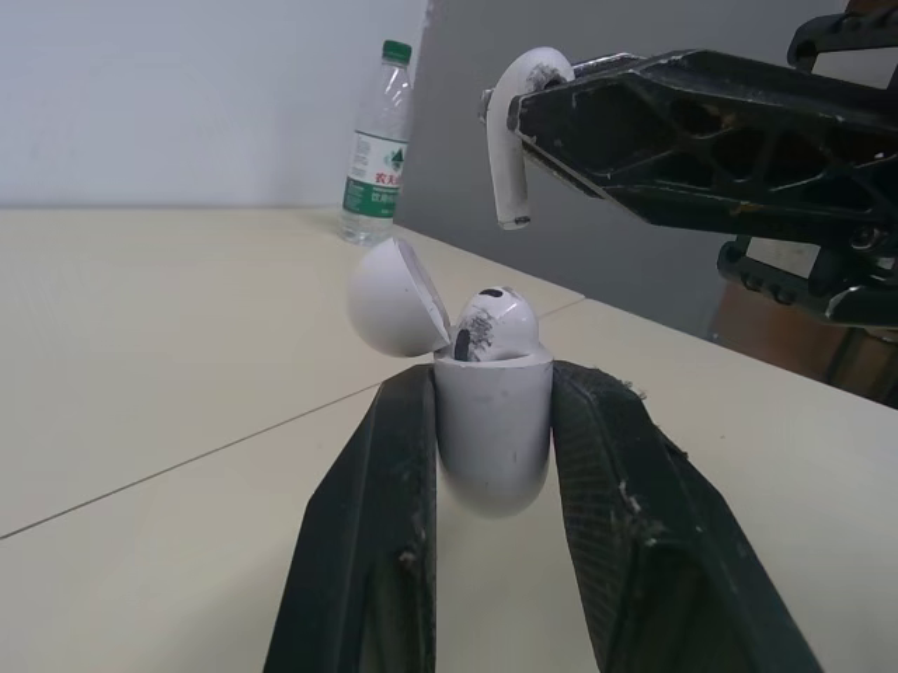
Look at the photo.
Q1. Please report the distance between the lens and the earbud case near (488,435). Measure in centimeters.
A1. It's 8.7 centimeters away.

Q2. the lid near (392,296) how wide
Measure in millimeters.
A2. Probably around 15 millimeters.

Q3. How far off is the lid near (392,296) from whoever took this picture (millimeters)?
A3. Looks like 88 millimeters.

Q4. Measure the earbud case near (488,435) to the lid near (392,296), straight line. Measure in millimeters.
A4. Approximately 27 millimeters.

